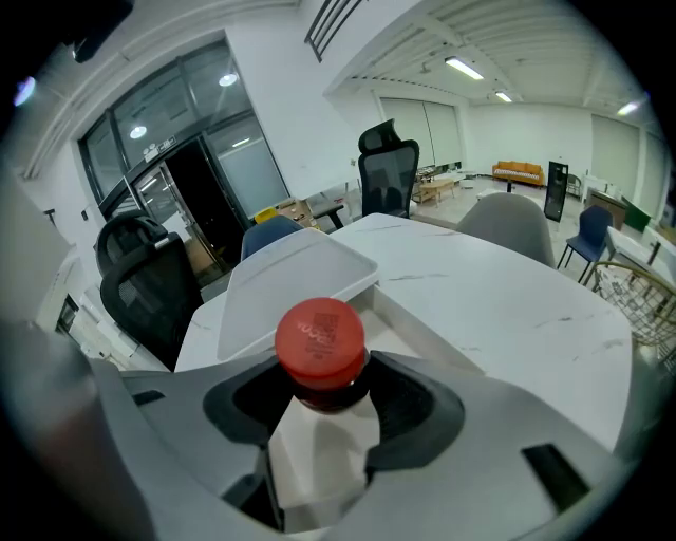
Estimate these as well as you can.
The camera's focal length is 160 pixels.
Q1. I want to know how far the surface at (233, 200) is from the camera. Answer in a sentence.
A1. The picture puts the surface at (233, 200) at a depth of 229.0 cm.

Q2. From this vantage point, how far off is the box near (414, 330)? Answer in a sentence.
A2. Looking through the camera, the box near (414, 330) is about 13.4 cm away.

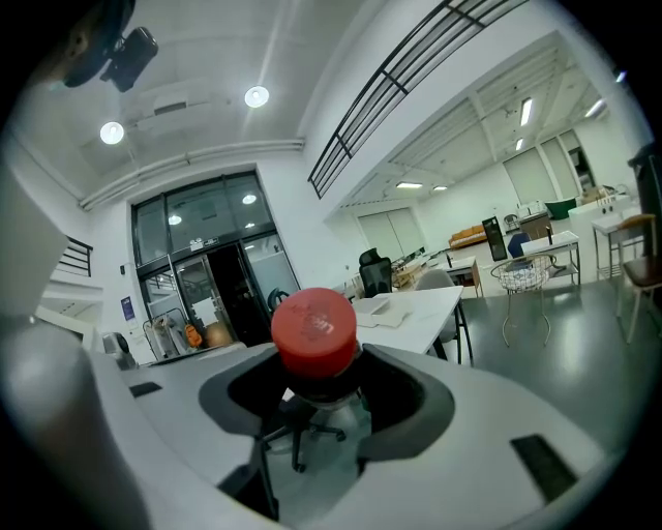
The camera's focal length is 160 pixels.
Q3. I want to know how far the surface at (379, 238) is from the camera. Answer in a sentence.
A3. The picture puts the surface at (379, 238) at a depth of 493.8 cm.

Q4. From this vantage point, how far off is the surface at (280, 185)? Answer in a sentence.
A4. Looking through the camera, the surface at (280, 185) is about 361.5 cm away.

